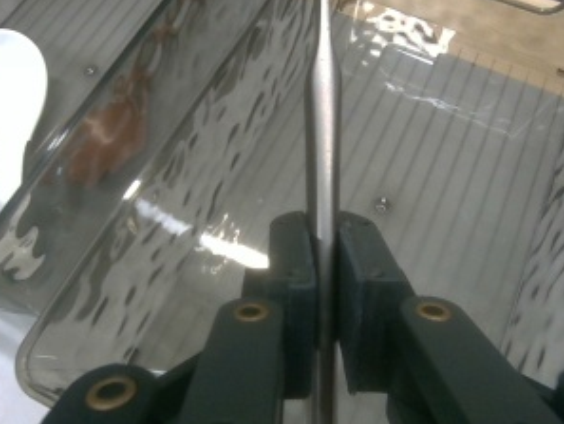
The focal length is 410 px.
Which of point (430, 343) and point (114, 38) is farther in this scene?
point (114, 38)

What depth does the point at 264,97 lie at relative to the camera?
20.6 centimetres

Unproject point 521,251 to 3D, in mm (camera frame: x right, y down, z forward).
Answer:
(117, 19, 200)

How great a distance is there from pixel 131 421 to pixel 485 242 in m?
0.19

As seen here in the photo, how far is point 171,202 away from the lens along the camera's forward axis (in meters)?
0.16

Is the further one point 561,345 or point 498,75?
point 498,75

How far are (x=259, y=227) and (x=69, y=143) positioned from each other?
0.311ft

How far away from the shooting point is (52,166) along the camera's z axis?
5.55 inches

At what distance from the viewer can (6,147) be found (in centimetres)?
20.9

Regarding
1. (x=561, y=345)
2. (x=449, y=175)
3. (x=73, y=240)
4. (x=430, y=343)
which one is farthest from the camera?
(x=449, y=175)

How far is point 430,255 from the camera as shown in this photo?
200 millimetres

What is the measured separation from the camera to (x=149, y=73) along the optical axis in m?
0.17

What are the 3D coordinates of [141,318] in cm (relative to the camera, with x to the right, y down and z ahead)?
(-6.1, 4.6, 17.8)

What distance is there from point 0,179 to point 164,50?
0.348ft

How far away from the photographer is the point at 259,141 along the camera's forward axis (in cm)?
22.4

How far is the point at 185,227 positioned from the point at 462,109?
0.541 feet

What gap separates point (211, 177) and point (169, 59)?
0.179ft

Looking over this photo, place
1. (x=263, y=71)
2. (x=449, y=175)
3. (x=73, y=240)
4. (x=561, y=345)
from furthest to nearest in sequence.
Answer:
(x=449, y=175) > (x=263, y=71) > (x=73, y=240) > (x=561, y=345)

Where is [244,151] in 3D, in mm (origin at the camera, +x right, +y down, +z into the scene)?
(-19, -31, 210)

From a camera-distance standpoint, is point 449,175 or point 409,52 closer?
point 449,175

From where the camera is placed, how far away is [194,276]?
197 mm

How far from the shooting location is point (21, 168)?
0.20 meters

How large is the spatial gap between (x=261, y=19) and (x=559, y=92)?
0.591ft
